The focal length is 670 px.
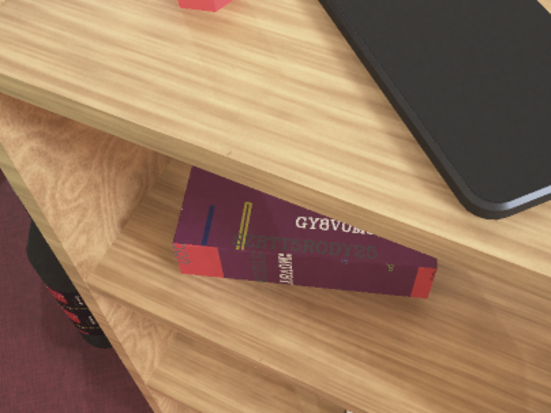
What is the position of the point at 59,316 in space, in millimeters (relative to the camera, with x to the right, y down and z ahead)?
(-267, 136, 830)

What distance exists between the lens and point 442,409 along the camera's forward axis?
0.36m

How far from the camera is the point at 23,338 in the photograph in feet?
2.68

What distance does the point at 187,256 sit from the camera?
1.292 feet

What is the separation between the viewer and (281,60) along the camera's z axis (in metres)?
0.25

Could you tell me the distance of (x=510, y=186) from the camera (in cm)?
20.2

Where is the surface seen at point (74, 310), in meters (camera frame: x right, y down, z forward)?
(-0.214, 0.110, 0.716)

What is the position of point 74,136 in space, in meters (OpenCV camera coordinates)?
(-0.105, -0.036, 0.349)

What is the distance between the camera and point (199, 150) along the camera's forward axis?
0.23 m

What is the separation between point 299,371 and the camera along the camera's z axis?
0.38 metres

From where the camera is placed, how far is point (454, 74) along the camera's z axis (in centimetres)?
22.9

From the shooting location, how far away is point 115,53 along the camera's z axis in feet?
0.83
